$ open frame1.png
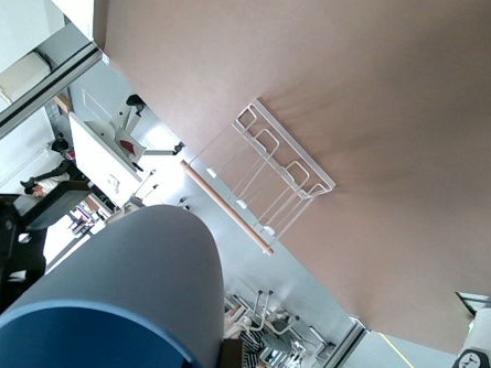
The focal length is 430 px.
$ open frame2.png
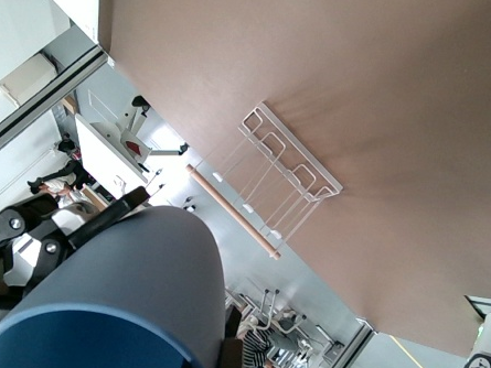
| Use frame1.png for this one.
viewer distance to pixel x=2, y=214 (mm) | 325 |
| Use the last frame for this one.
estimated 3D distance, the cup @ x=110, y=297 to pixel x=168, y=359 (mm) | 85 |
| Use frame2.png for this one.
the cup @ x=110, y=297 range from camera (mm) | 119 |
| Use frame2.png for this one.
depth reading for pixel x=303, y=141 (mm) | 800 |
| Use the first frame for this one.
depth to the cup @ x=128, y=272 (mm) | 134 |
